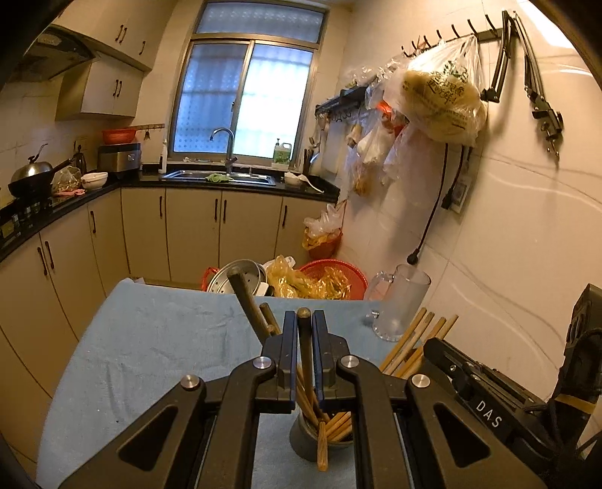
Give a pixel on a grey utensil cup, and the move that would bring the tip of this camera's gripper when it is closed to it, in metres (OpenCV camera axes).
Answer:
(307, 442), offset (0.007, 0.164, 0.061)

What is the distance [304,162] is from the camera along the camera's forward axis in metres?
1.673

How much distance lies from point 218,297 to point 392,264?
0.614m

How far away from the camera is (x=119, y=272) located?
122.1 centimetres

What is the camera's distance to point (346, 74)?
131.2 centimetres

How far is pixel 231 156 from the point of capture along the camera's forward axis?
5.453 feet

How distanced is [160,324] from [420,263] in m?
0.701

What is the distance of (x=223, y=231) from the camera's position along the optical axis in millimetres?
1368

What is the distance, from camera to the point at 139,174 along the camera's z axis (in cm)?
127.3

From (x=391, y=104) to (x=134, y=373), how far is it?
31.32 inches

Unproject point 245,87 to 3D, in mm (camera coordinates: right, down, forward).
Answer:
(-468, -1435, 1499)

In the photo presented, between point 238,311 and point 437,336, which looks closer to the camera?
point 437,336

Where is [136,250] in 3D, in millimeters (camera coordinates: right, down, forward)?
(-1145, -59, 1316)

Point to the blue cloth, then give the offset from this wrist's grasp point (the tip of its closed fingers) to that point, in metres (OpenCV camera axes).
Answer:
(158, 350), offset (-0.237, 0.118, 0.179)

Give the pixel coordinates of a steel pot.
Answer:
[253,273]

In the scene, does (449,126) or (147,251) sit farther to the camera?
(147,251)

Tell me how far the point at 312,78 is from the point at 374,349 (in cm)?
197.6

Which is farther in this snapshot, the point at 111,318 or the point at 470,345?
the point at 470,345

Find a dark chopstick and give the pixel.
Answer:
(306, 354)

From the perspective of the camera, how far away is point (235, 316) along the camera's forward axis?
16.94 inches

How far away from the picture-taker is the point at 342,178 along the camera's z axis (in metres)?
1.339
